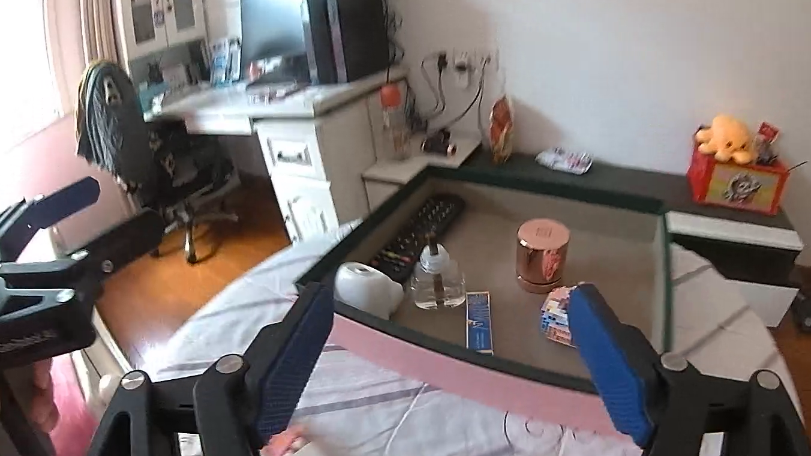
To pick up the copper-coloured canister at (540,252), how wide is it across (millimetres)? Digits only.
43
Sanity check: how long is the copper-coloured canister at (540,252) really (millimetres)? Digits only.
67
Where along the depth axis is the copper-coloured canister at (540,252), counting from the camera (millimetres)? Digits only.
299
